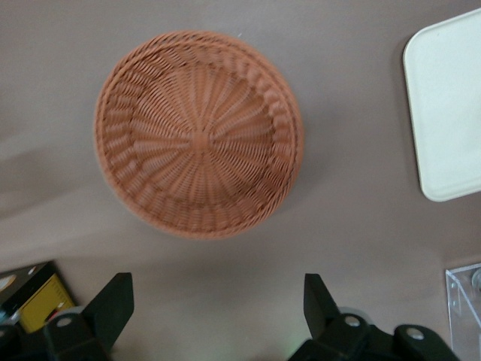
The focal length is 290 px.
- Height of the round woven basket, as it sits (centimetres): 5.8
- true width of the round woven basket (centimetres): 28.7
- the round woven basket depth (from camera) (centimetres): 44.5
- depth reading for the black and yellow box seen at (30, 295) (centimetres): 48.0
